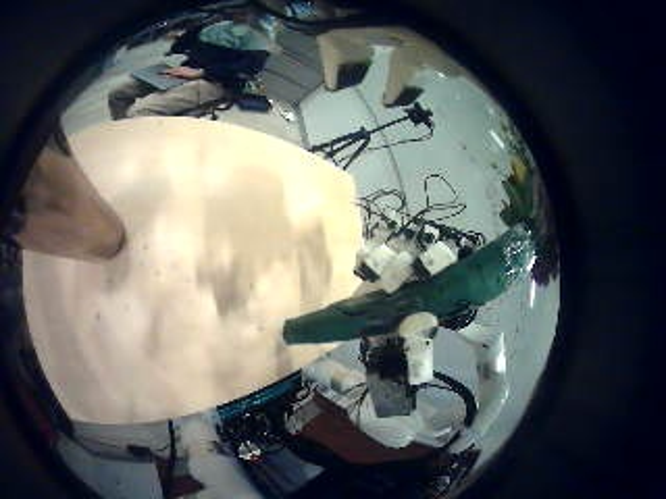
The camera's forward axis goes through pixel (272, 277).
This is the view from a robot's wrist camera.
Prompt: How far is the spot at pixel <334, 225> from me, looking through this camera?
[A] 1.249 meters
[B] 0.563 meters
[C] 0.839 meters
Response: B

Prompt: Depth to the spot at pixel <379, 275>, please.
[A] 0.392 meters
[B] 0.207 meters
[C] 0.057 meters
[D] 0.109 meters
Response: D

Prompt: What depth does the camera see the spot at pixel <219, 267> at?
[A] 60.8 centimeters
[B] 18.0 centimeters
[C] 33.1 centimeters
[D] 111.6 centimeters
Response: C

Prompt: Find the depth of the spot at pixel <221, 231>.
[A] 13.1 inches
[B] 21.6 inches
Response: A

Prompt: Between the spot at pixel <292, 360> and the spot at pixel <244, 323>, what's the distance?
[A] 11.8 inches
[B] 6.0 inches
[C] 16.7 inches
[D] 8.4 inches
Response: D

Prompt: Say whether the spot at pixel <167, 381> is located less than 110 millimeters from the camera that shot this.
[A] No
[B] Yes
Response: A

